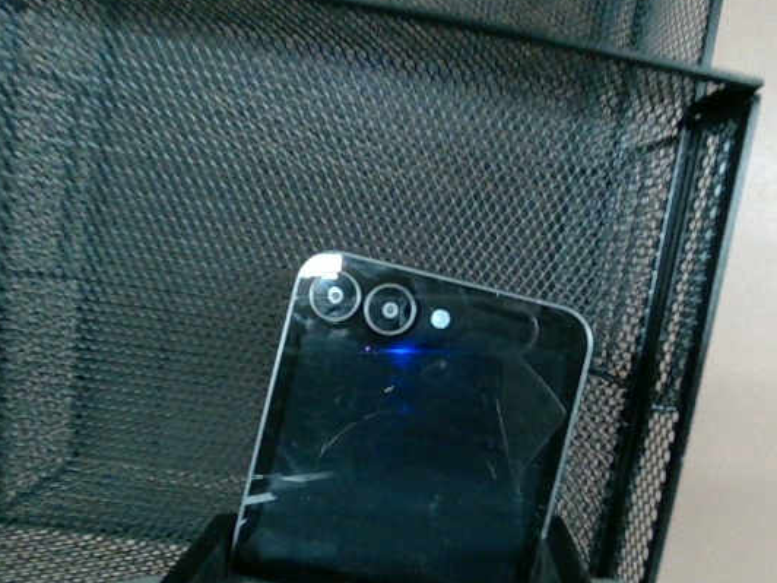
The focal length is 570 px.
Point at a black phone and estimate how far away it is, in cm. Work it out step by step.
Location: (424, 393)
Edges: (265, 409), (557, 480)
Size in pixels = sqrt((557 - 265)^2 + (480 - 409)^2) = 301 px
Physical size ≈ 7.4 cm
Distance from the camera = focal length * physical size / size in pixels = 570 * 7.4 / 301 = 14.0 cm
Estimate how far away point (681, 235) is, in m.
0.167
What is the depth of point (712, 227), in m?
0.156
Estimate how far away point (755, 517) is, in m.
0.325
